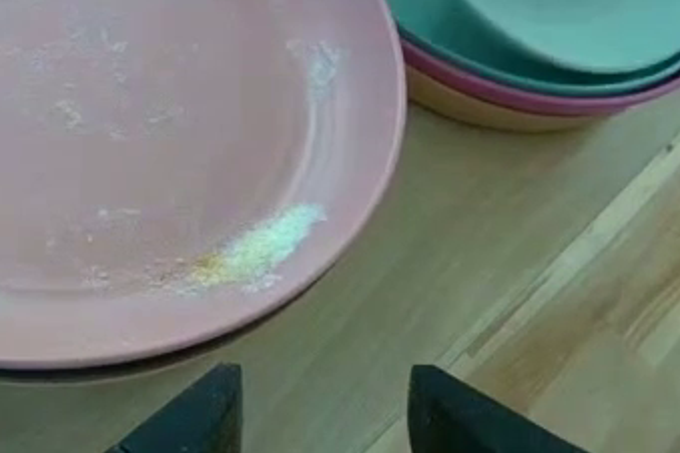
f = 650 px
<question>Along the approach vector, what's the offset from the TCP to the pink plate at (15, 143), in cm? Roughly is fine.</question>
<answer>roughly 8 cm</answer>
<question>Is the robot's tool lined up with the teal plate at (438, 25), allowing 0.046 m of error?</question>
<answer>no</answer>
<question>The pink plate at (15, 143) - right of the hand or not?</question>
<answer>no</answer>
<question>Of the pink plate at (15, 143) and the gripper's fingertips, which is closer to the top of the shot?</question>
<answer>the pink plate at (15, 143)</answer>
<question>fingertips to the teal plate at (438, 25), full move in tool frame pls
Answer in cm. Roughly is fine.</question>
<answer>right by 5 cm, up by 6 cm, forward by 16 cm</answer>
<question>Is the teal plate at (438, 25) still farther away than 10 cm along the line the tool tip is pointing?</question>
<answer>yes</answer>
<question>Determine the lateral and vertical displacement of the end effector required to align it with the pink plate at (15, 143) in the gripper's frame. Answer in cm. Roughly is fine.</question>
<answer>left by 8 cm, up by 3 cm</answer>
